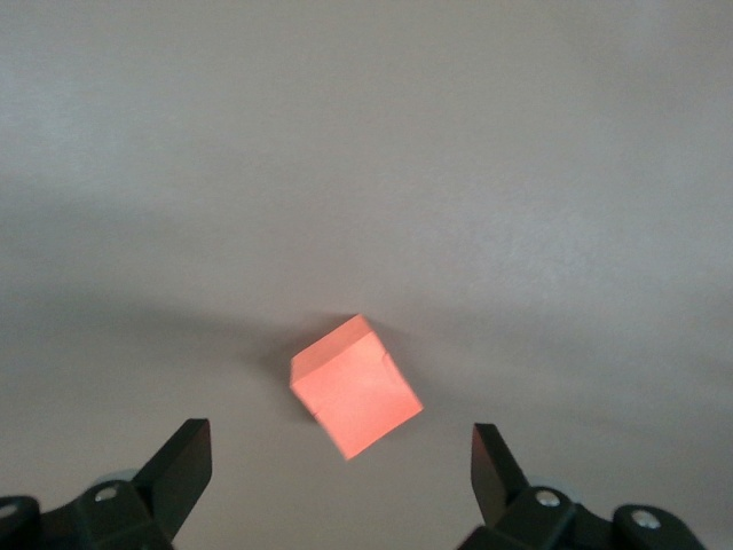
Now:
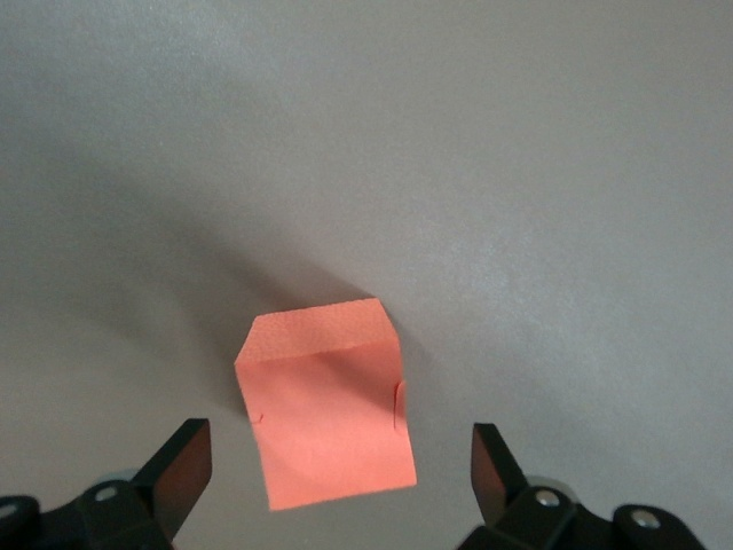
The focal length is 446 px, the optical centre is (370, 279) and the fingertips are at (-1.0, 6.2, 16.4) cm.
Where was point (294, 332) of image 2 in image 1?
[317, 355]
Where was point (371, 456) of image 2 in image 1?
[388, 404]
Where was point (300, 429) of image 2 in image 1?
[341, 407]
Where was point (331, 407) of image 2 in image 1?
[353, 386]
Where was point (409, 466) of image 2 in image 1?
[413, 401]
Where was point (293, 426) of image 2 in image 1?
[337, 407]
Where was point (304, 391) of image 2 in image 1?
[333, 385]
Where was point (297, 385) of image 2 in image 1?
[329, 383]
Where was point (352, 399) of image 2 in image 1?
[362, 377]
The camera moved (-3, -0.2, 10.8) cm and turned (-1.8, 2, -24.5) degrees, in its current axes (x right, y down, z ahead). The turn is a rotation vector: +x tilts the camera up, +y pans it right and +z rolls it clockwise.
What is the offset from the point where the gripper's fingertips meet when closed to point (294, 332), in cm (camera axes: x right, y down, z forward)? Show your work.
In image 1: (317, 355)
Lens distortion: small
Corrected for the turn = (317, 355) rotated by (1.8, -2, 24.5) degrees = (278, 309)
Disparity in y = 309 − 332 = -23 px
Pixels from centre = 309 − 279 = 30 px
Depth = (focal length × move down − pixels from centre × move ahead) ÷ disparity = (446 × (-0.2) − 30 × 10.8) ÷ (-23) = (-89.2 − 324) ÷ (-23) = -413.2 ÷ (-23) = 18.0 cm
Right of the camera = (x − centre x) × depth ÷ focal length = (294 − 370) × 18.0 ÷ 446 = -3.1 cm
Down from the camera = (y − centre y) × depth ÷ focal length = (332 − 279) × 18.0 ÷ 446 = 2.1 cm
Offset = (right, down, depth) − fingertips = (-3.1, 2.1, 18.0) − (-1.0, 6.2, 16.4) = (-2.1, -4.1, 1.6) cm
If I closed now, would that point be between the fingertips? no
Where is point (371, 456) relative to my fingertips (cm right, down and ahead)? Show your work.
In image 1: (388, 404)
Lens distortion: small
Corrected for the turn = (388, 404) rotated by (1.8, -2, 24.5) degrees = (323, 383)
Disparity in y = 383 − 456 = -73 px
Pixels from centre = 383 − 279 = 104 px
Depth = (focal length × move down − pixels from centre × move ahead) ÷ disparity = (446 × (-0.2) − 104 × 10.8) ÷ (-73) = (-89.2 − 1123.2) ÷ (-73) = -1212.4 ÷ (-73) = 16.6 cm
Right of the camera = (x − centre x) × depth ÷ focal length = (371 − 370) × 16.6 ÷ 446 = 0.0 cm
Down from the camera = (y − centre y) × depth ÷ focal length = (456 − 279) × 16.6 ÷ 446 = 6.6 cm
Offset = (right, down, depth) − fingertips = (0.0, 6.6, 16.6) − (-1.0, 6.2, 16.4) = (1.0, 0.4, 0.2) cm
If I closed now, would that point be between the fingertips? yes
